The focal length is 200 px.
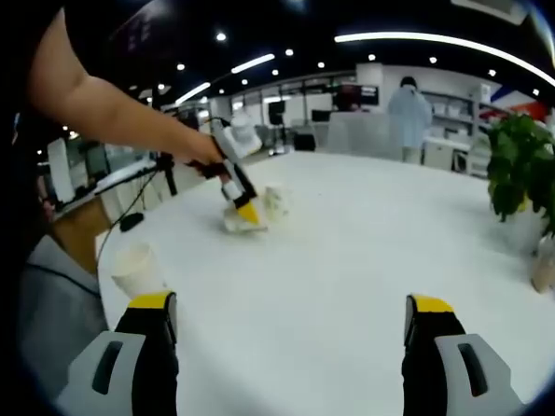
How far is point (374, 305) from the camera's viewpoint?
0.212 metres

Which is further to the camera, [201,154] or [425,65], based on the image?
[425,65]

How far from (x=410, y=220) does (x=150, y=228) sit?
2.205 ft

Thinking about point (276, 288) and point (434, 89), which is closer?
point (276, 288)

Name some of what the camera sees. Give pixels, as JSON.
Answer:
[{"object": "potted plant", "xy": [531, 183]}, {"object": "separate lone cup", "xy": [137, 267]}]

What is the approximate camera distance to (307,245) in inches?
13.86

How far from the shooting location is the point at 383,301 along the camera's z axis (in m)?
0.212

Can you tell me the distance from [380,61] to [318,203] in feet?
17.185

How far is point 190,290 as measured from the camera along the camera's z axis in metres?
0.270

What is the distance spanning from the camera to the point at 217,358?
16.7 cm

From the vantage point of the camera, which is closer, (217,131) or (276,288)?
(276,288)

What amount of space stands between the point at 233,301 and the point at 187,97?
6503 millimetres

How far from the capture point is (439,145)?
1.755 metres

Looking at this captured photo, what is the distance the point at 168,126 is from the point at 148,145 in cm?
4.3

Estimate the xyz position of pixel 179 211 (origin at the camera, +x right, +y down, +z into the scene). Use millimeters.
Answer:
(-306, 10, 564)

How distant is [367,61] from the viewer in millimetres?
3582

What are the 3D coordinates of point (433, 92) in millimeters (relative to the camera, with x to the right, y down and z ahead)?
(3456, -2630, 2813)

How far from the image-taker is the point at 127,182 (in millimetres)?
566
